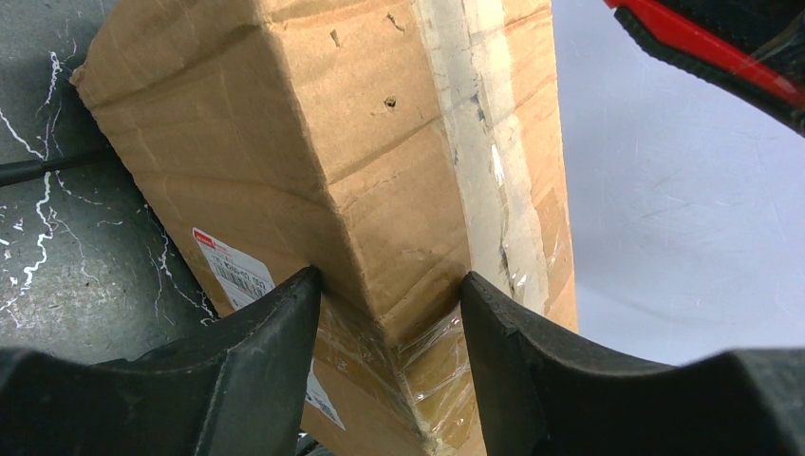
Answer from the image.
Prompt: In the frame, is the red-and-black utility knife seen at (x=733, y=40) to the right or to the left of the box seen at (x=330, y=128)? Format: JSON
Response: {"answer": "right"}

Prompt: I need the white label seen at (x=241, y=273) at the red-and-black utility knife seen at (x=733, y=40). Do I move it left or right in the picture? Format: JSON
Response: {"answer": "right"}

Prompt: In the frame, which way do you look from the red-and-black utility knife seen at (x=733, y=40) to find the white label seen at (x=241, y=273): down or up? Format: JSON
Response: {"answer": "down"}

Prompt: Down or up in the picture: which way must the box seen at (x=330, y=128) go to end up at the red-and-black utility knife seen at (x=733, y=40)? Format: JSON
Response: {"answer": "up"}

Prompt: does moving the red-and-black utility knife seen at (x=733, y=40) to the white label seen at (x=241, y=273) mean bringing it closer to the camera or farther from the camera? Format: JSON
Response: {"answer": "farther"}

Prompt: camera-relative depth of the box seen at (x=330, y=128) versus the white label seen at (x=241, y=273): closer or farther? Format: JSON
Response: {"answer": "closer"}

